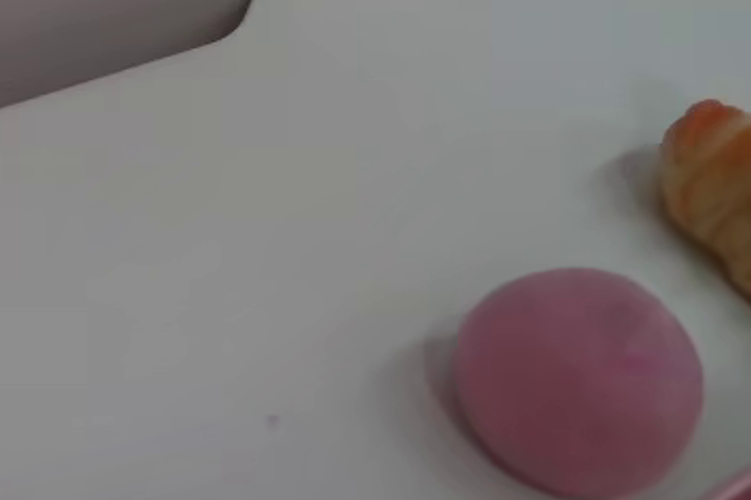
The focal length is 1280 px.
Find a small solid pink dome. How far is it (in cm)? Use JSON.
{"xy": [581, 378], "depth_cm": 32.9}
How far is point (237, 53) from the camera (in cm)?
46.0
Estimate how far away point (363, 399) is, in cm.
35.5
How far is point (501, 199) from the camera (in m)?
0.439
